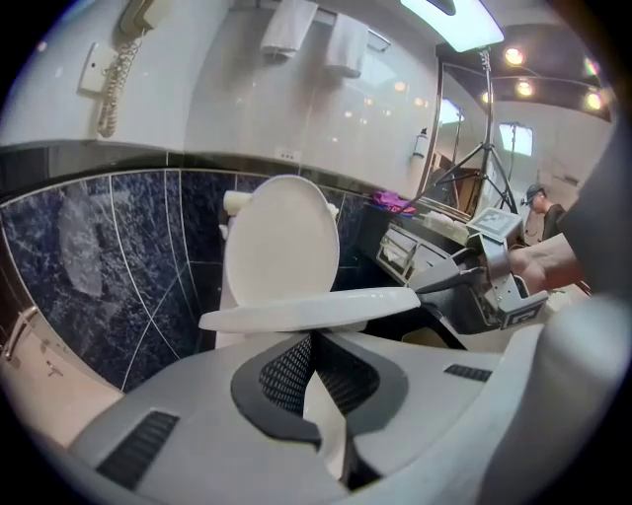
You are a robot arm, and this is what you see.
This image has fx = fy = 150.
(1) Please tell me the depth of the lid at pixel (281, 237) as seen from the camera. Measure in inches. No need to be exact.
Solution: Approximately 17 inches.
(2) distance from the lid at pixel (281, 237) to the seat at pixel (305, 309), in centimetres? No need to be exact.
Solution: Roughly 37 centimetres in a straight line.
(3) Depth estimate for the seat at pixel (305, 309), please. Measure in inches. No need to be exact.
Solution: It's 4 inches away.
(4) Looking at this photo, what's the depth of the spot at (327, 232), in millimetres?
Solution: 473 millimetres, roughly.
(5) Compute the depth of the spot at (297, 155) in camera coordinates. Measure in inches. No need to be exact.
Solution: The spot at (297, 155) sits about 21 inches away.
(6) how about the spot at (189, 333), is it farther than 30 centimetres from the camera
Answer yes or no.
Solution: yes
